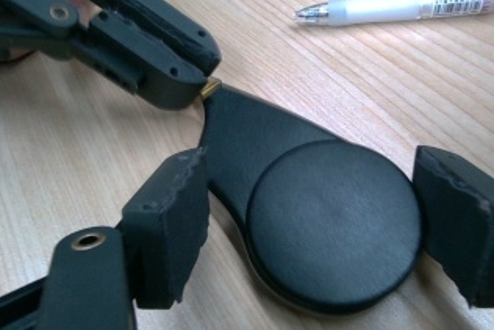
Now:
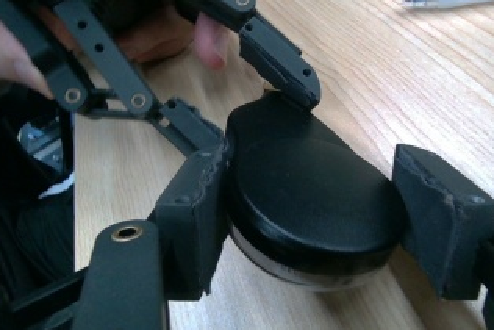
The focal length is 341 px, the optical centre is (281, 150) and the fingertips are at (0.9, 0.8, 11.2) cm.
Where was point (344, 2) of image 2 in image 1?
[236, 13]
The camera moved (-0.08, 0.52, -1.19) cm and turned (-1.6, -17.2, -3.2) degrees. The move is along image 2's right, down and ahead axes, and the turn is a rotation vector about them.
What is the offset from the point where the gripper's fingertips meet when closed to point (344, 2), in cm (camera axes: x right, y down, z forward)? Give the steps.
In image 1: (236, 13)
Lens distortion: small
Without the rotation = (236, 13) rotated by (1.6, 17.2, 3.2) degrees = (347, 1)
Parallax in x = 347 - 344 = 3 px, too small to triangulate
Depth ≈ 18.0 cm
Right of the camera = (x - centre x) * depth / focal length = (344 - 281) * 18.0 / 341 = 3.3 cm
Down from the camera = (y - centre y) * depth / focal length = (2 - 150) * 18.0 / 341 = -7.8 cm
From the fingertips = (right, down, depth) - fingertips = (3.3, -7.8, 18.0) - (0.9, 0.8, 11.2) = (2.4, -8.6, 6.8) cm
Between the fingers? no
